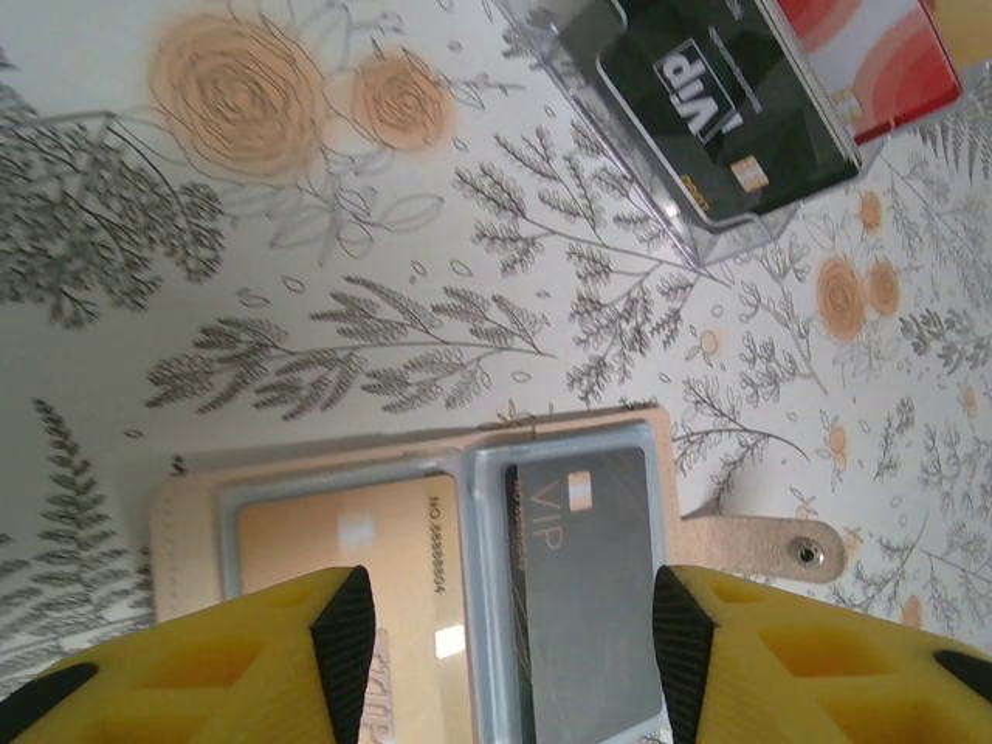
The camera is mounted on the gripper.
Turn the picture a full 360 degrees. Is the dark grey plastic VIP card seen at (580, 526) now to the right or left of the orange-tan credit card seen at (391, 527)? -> right
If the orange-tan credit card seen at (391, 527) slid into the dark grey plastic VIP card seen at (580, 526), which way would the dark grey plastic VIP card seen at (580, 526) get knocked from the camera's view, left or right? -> right
